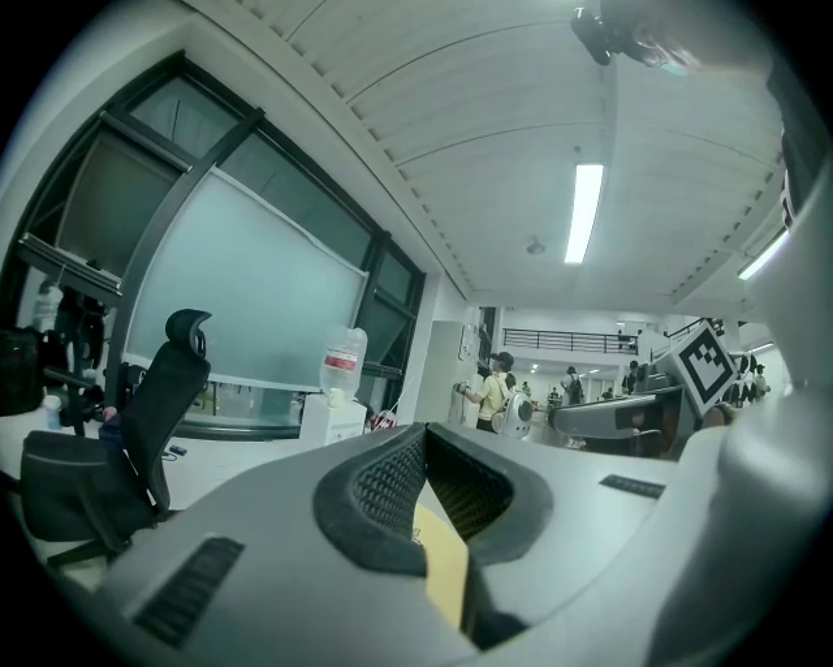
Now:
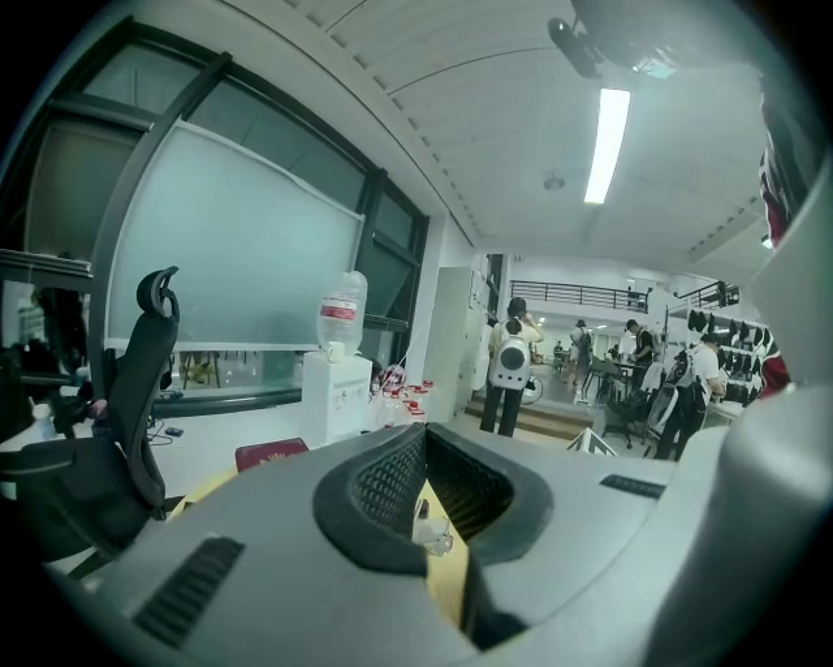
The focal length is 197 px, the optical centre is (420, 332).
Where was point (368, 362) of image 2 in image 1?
[363, 408]
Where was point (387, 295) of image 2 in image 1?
[383, 343]
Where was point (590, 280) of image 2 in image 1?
[580, 327]
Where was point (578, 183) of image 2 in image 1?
[558, 245]
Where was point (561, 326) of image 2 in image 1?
[554, 372]
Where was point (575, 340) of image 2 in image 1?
[566, 387]
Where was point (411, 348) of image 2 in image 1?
[403, 395]
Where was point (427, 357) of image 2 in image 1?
[418, 405]
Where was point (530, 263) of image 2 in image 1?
[522, 313]
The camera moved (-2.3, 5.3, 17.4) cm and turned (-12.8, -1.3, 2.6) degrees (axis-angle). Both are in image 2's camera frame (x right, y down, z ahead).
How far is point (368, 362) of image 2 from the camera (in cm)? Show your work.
Match in image 1: (363, 408)
Lens distortion: small
With the camera's turn undone = (363, 408) rotated by (12.8, 1.3, -2.6) degrees = (373, 363)
Disparity in x = 373 - 368 = 5 px, too small to triangulate
Estimated depth: about 111.3 cm
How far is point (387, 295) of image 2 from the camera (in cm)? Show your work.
Match in image 1: (383, 343)
Lens distortion: small
With the camera's turn undone = (383, 343) rotated by (12.8, 1.3, -2.6) degrees = (387, 300)
Disparity in y = 300 - 295 = 5 px, too small to triangulate
Estimated depth: about 223.7 cm
